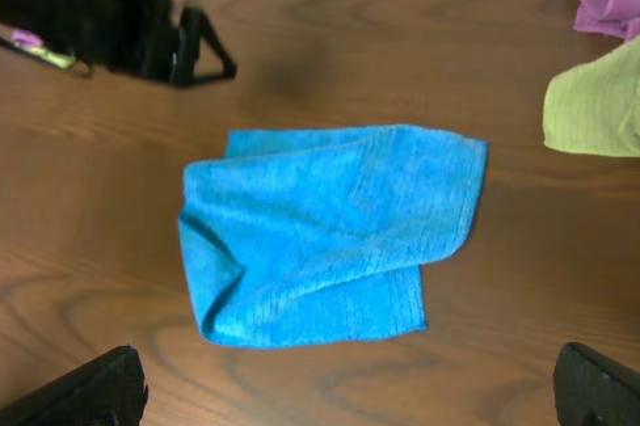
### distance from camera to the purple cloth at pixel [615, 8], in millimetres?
roughly 442 mm

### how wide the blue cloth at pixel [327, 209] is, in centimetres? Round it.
roughly 29 cm

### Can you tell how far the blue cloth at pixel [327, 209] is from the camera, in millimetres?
roughly 450 mm

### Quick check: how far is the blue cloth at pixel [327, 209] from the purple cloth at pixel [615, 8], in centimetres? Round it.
roughly 37 cm

